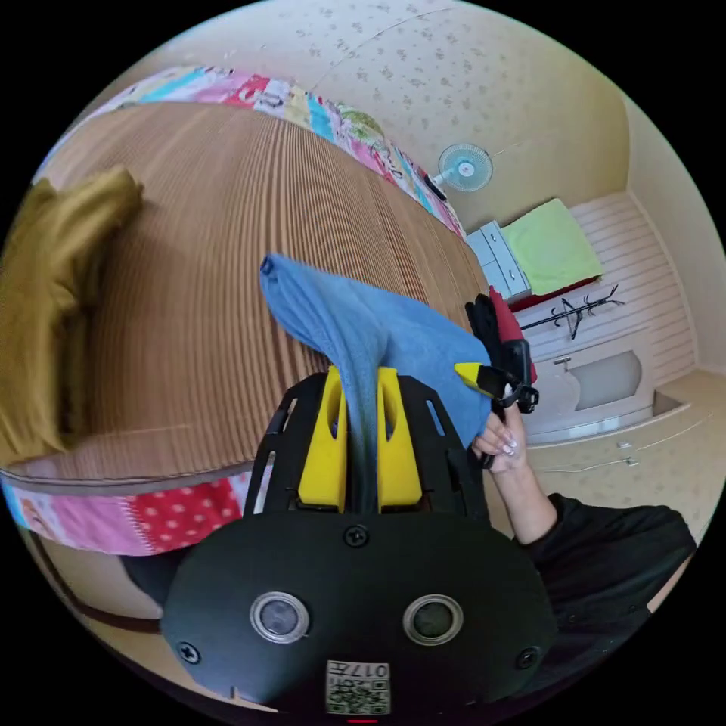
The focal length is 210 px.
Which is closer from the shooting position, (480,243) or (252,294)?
(252,294)

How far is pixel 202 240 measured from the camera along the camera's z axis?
182 millimetres

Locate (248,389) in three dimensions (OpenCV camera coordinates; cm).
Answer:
(-12.0, 1.8, 19.3)

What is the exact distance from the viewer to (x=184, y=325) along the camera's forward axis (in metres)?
0.160

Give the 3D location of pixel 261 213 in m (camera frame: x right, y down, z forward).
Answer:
(-0.161, -0.237, 0.245)

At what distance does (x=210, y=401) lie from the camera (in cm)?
16.5

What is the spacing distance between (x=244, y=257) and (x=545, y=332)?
117.38 inches

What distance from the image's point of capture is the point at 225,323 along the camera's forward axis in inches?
7.53

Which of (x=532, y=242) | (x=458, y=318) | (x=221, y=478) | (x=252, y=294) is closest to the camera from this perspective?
(x=221, y=478)

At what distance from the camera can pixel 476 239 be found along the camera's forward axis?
82.99 inches

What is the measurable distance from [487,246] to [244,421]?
9.355 feet

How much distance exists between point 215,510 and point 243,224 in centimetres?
34.5

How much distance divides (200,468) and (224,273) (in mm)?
208

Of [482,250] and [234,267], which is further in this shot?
[482,250]

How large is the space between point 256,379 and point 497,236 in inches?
112.83

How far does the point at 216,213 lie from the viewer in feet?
0.644

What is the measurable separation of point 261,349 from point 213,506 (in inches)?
6.55

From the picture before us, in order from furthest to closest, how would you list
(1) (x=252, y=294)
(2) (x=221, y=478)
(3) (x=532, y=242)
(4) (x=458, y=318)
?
(3) (x=532, y=242) > (4) (x=458, y=318) > (1) (x=252, y=294) > (2) (x=221, y=478)

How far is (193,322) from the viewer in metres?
0.168

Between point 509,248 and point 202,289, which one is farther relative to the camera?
point 509,248

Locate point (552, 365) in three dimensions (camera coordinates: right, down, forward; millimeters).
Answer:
(2249, -59, 1992)

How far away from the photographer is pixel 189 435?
0.143 metres

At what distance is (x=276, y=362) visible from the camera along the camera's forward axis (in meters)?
0.220
